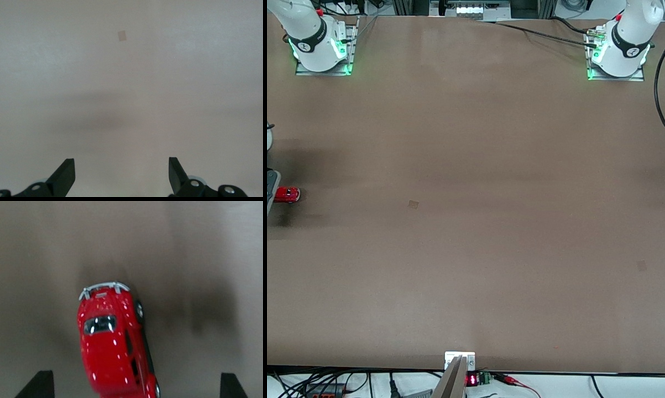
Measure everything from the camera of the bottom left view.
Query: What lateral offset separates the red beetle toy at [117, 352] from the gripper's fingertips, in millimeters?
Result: Compared with the fingertips, the red beetle toy at [117, 352] sits off to the side by 15 mm left.
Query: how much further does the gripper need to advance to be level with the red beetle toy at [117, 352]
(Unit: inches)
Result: Measured along the approach axis, the fingertips are short of the red beetle toy at [117, 352] by 0.6 in.
